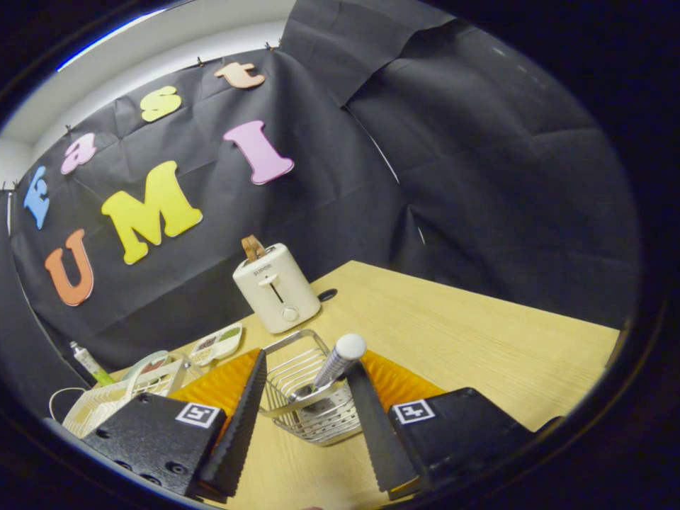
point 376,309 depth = 34.9cm
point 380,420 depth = 6.6cm
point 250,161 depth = 70.0cm
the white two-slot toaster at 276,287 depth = 38.0cm
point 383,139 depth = 76.0cm
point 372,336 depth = 28.5cm
